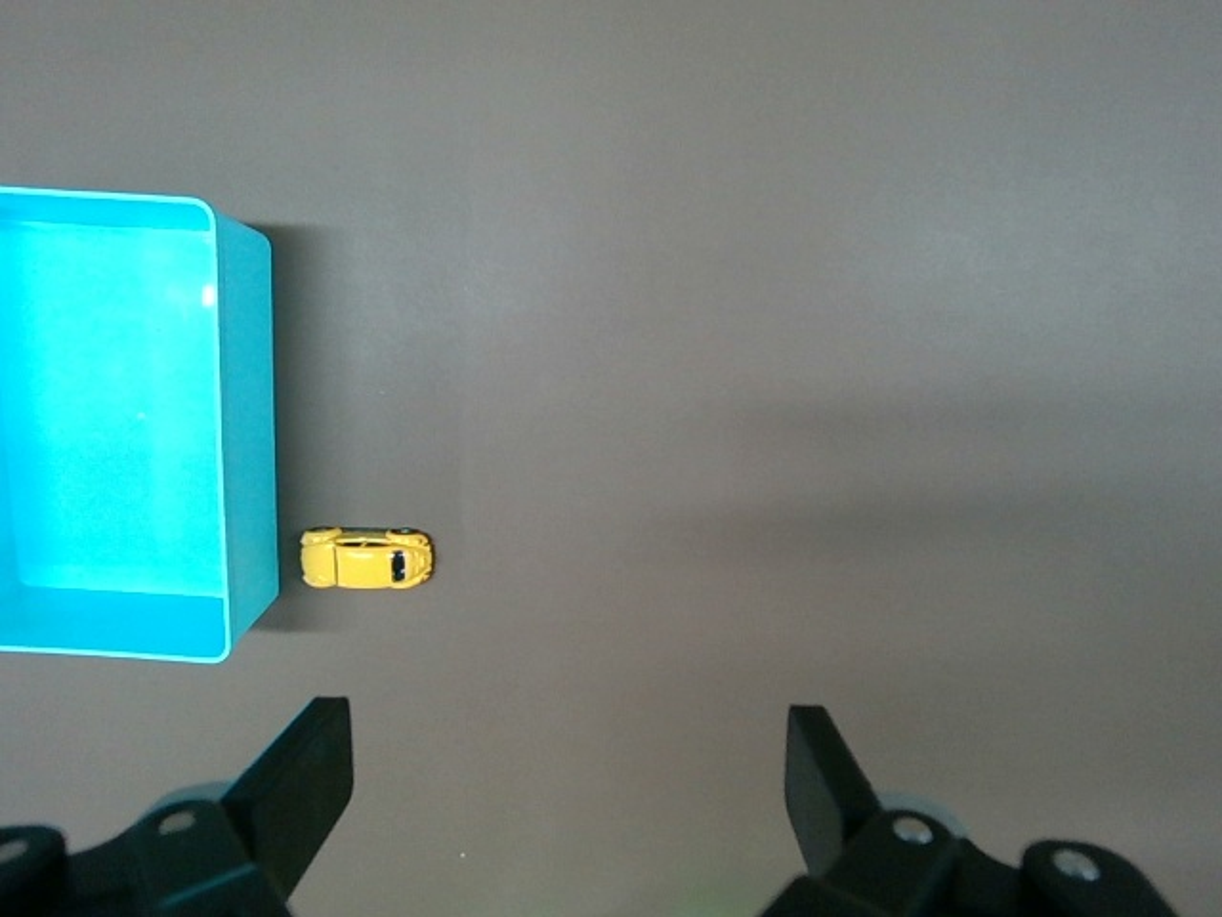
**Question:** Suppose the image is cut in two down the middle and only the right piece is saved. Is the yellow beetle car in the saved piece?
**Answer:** no

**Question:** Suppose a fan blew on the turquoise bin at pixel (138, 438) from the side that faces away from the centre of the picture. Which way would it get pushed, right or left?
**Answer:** right

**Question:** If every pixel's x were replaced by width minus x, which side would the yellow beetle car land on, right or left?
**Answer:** right

